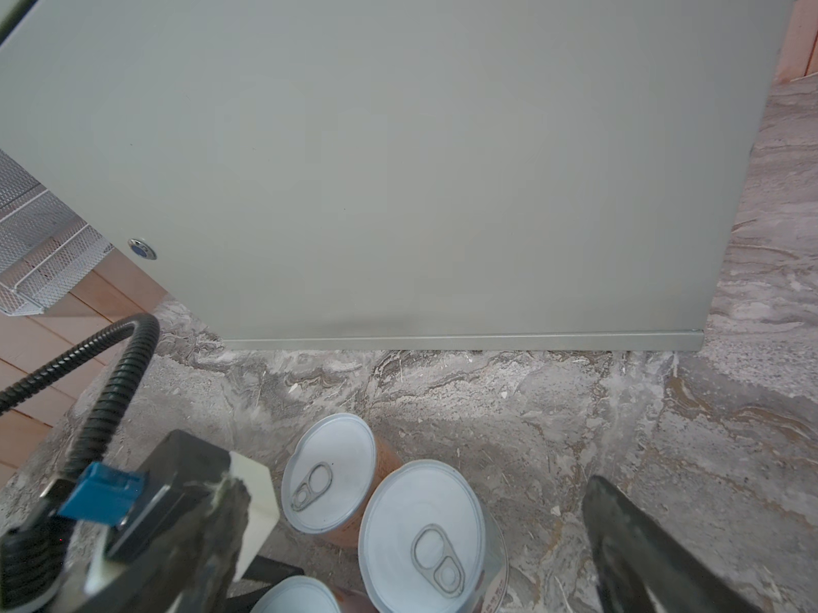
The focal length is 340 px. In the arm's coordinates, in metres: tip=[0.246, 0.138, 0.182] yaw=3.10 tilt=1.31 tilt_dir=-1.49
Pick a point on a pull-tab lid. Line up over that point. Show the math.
Pull-tab lid: pixel (421, 543)
Where the gripper would land: (524, 596)
Error right in the picture ≈ -0.041 m
Error up in the picture ≈ 0.016 m
Picture right, in the arm's axes = (cos(yaw), sin(yaw)) = (cos(3.10), sin(3.10)) = (-0.999, 0.042)
Picture up, in the arm's axes = (-sin(yaw), cos(yaw)) = (-0.042, -0.999)
Move = error right × picture right + error up × picture up = -0.041 × (-0.999, 0.042) + 0.016 × (-0.042, -0.999) = (0.040, -0.018) m
New position = tip + move = (0.246, 0.138) + (0.040, -0.018) = (0.286, 0.120) m
Length of the move = √(0.040² + (-0.018)²) = 0.044 m
Lined up already (within 0.02 m)? 0.044 ≥ 0.02, so no
